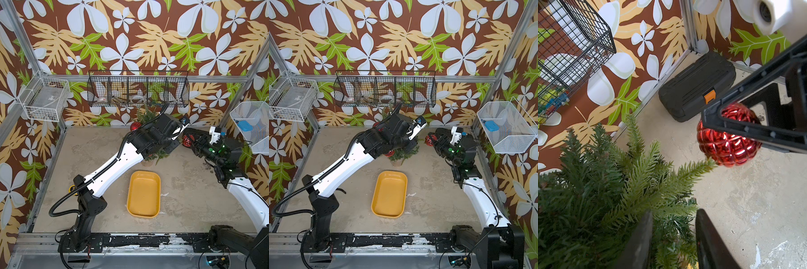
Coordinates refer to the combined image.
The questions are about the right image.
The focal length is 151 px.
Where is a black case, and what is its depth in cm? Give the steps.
Location: (697, 86)
Endpoints: (667, 110), (730, 61)
Apparent size = sqrt((730 - 667)**2 + (110 - 61)**2) = 80 px
Actual size ~ 25.1 cm
Distance = focal length * actual size / apparent size = 151 * 25.1 / 80 = 47.4 cm
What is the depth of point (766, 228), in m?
0.34
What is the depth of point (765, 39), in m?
0.48
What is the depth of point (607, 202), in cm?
16.4
